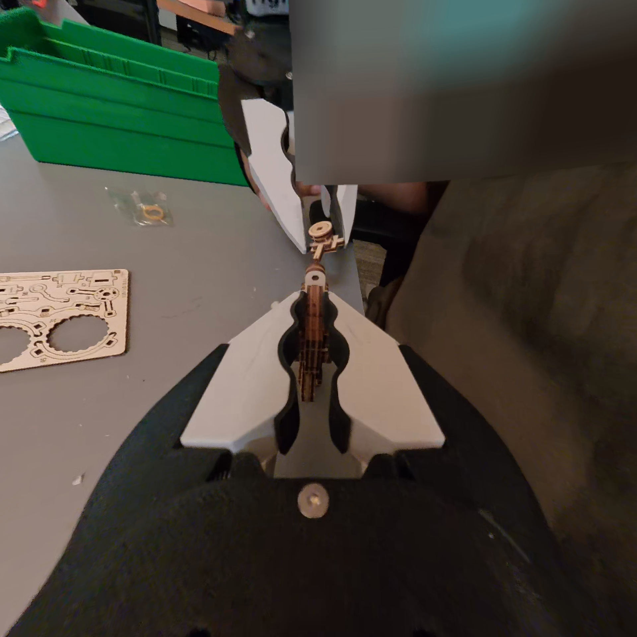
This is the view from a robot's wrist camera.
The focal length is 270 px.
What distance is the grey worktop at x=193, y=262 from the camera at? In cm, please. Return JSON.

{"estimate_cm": 26.6}

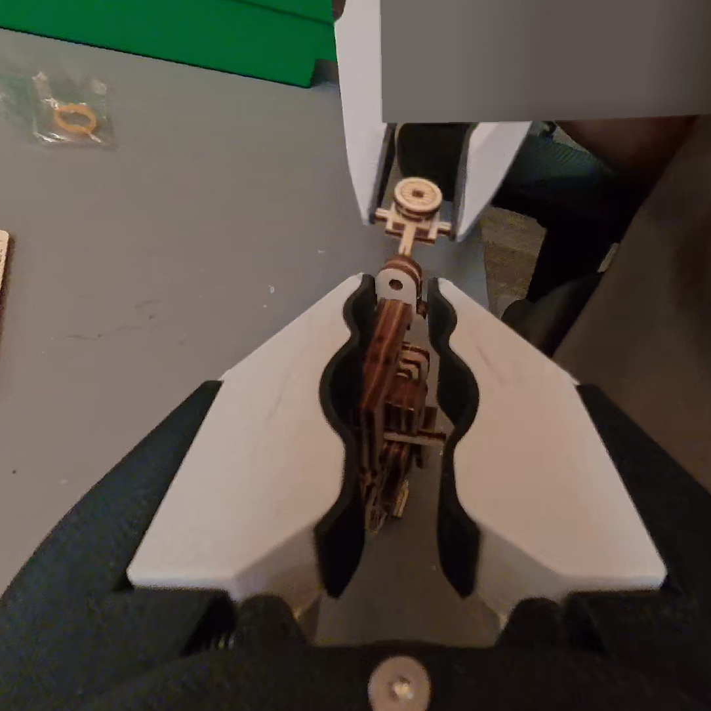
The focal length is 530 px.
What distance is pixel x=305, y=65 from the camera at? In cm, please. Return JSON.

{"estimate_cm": 38.4}

